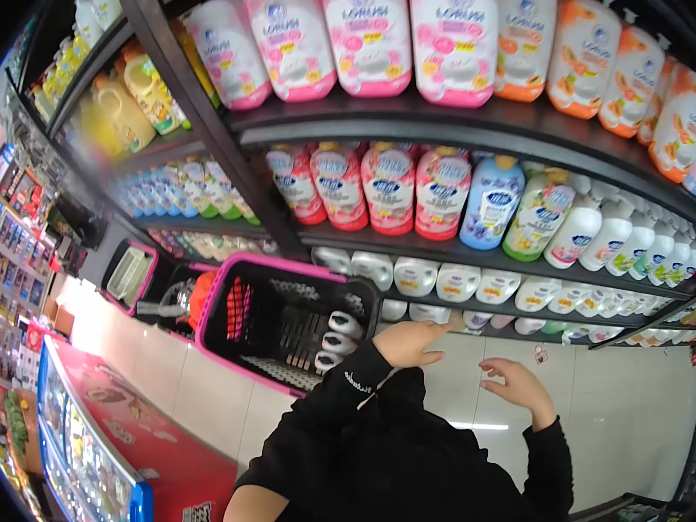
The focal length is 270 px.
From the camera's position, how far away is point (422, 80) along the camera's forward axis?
0.28 m

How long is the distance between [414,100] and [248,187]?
380 millimetres

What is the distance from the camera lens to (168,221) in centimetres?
89.7

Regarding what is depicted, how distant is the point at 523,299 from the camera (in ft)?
2.40

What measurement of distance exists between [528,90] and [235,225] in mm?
798

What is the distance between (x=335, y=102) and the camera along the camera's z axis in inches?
14.20

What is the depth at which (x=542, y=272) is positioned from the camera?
0.55m

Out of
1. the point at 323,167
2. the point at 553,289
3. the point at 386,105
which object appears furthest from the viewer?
the point at 553,289

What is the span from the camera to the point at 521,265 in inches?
22.18

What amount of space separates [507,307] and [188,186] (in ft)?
3.59

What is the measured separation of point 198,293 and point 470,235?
1.01 meters

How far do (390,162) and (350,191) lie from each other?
119 millimetres

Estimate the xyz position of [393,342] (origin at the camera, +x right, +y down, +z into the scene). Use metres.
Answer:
(0.060, 0.110, 0.346)

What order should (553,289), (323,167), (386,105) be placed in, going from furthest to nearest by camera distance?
(553,289) → (323,167) → (386,105)

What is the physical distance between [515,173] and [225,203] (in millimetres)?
691

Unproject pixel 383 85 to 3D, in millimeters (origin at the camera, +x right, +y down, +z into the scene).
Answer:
(47, -240, 307)

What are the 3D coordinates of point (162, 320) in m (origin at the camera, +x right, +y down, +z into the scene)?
(-0.920, 0.289, 1.069)

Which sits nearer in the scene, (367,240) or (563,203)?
(563,203)

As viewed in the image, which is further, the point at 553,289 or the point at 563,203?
the point at 553,289

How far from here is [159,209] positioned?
79.9 cm

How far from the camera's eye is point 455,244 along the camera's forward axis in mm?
593

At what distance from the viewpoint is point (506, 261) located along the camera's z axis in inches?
22.69
